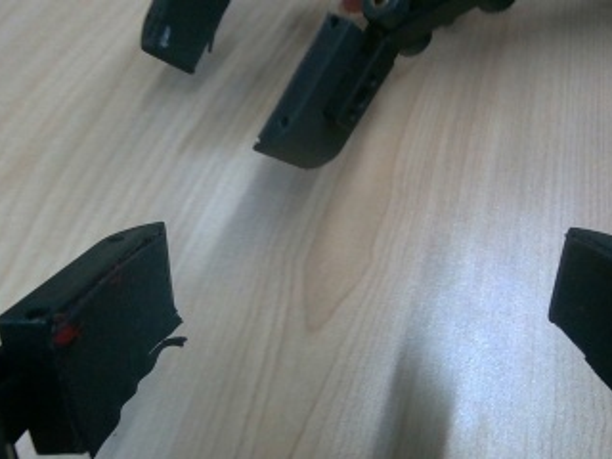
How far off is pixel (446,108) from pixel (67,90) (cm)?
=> Best guess: 17.4 centimetres.
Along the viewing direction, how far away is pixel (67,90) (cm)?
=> I'd estimate 19.4 centimetres.
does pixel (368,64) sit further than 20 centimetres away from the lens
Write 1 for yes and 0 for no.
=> 0
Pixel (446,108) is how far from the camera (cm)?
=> Approximately 18.7 centimetres.
